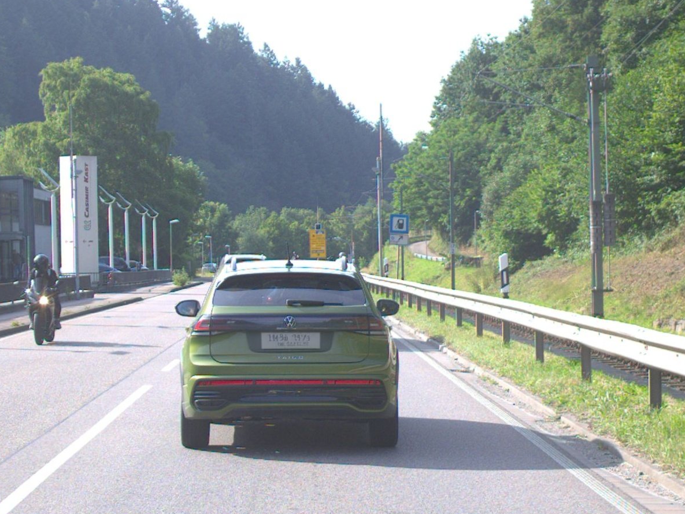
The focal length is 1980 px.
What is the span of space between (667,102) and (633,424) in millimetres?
63545

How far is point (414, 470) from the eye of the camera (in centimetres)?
1447

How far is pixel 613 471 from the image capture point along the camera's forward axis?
1439 centimetres

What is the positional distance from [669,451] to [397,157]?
5540 cm

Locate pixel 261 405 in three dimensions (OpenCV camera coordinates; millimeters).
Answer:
(-590, 1072, 14415)

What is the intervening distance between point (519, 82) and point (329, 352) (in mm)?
46395

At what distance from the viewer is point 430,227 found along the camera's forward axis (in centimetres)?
6038

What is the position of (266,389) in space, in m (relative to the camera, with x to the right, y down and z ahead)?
(-0.56, 0.97, 14.48)

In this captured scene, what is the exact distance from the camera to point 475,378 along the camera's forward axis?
82.6ft

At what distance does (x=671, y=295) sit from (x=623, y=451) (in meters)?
45.7

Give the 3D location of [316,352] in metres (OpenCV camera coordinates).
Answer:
(-0.19, 0.70, 14.62)

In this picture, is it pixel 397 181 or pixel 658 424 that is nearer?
pixel 658 424

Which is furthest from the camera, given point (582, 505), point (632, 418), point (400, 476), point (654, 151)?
point (654, 151)

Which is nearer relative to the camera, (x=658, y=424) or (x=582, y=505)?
(x=582, y=505)

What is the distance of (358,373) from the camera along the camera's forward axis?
1450 centimetres

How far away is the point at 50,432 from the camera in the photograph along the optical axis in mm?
17423

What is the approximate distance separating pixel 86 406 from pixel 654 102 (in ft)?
200

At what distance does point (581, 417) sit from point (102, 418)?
14.8ft

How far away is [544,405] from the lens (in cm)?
2071

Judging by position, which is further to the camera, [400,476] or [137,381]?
[137,381]

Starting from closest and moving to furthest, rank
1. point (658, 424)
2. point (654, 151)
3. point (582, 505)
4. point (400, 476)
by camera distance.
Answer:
1. point (582, 505)
2. point (400, 476)
3. point (658, 424)
4. point (654, 151)

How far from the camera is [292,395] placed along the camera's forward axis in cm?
1446

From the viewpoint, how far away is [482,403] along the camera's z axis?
21.0 metres
